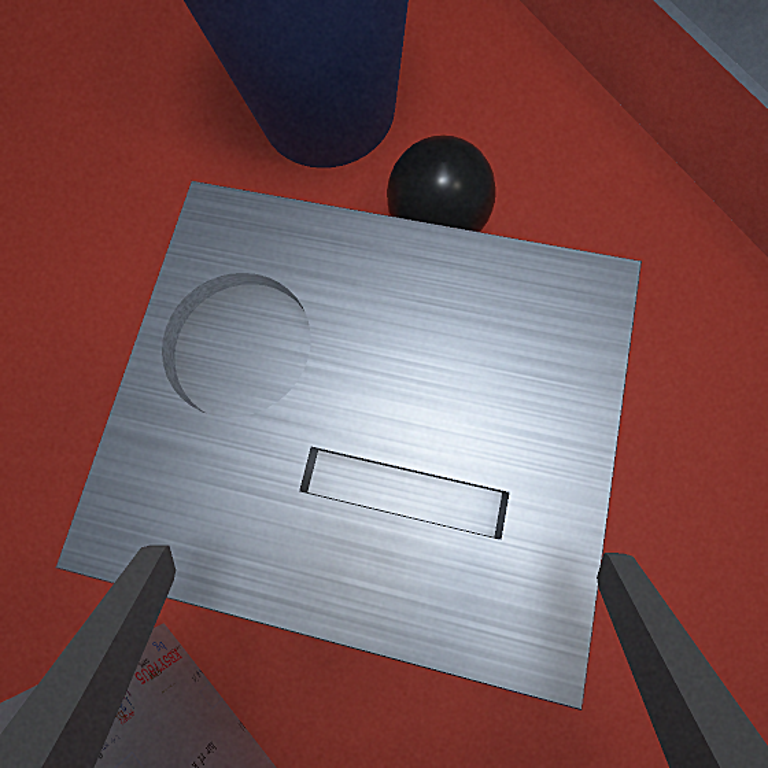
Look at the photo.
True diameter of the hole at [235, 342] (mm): 48 mm
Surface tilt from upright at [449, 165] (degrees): 82 deg
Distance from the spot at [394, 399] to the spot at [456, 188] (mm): 82 mm
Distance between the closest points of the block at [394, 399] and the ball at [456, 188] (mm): 8 mm
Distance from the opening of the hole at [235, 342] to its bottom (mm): 9 mm
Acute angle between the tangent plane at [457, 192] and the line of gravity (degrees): 55 deg
